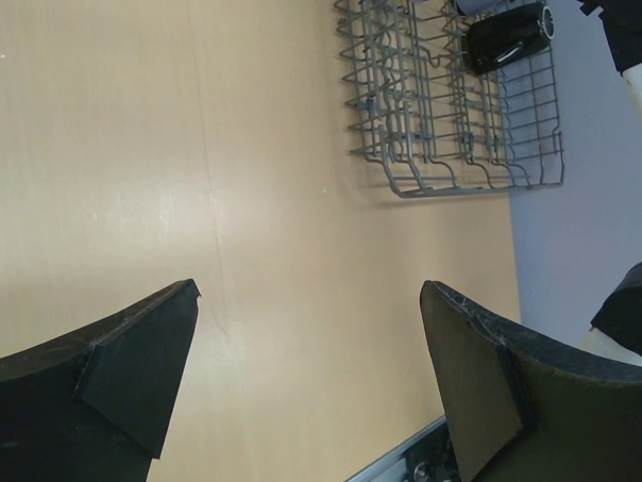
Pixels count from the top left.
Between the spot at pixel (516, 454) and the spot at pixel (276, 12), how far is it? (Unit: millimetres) 468 millimetres
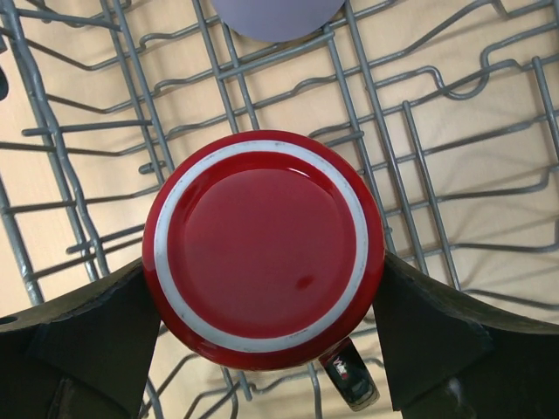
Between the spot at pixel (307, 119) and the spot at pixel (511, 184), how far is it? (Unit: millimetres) 123 millimetres
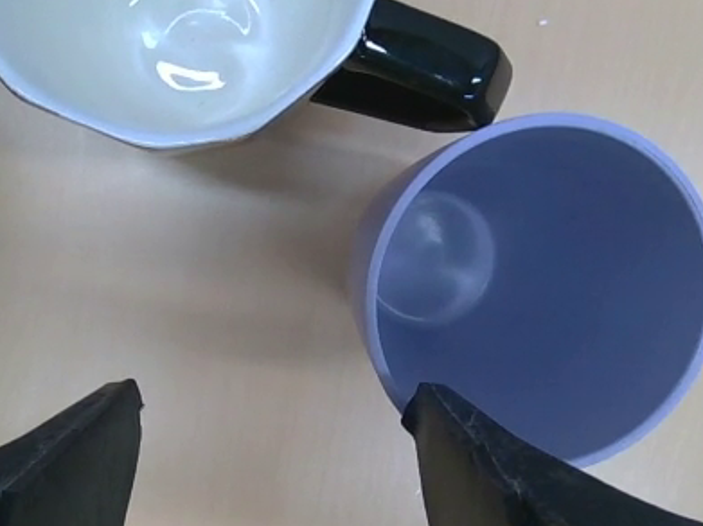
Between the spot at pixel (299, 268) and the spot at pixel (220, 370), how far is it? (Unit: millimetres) 46 millimetres
